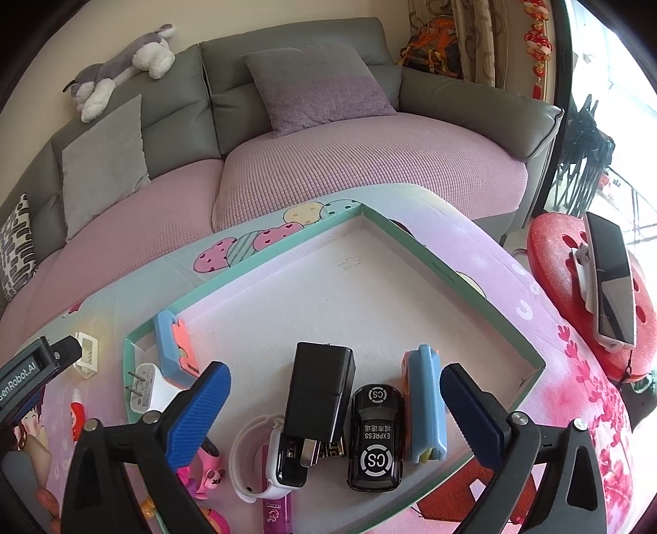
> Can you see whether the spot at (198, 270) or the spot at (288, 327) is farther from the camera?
spot at (198, 270)
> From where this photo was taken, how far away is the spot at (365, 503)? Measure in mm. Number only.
118
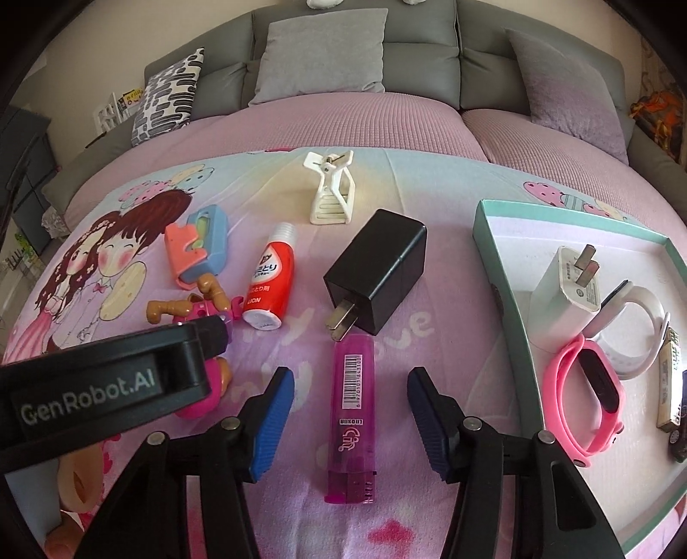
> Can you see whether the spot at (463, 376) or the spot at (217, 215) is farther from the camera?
spot at (217, 215)
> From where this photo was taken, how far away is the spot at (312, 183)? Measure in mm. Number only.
230
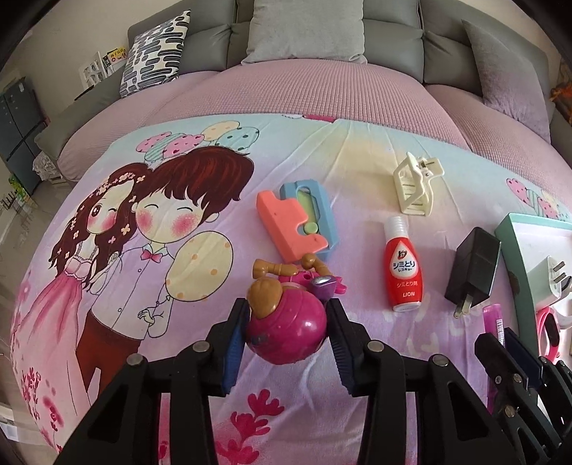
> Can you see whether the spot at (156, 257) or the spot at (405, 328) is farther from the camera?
spot at (156, 257)
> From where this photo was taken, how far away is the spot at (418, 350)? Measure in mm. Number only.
122
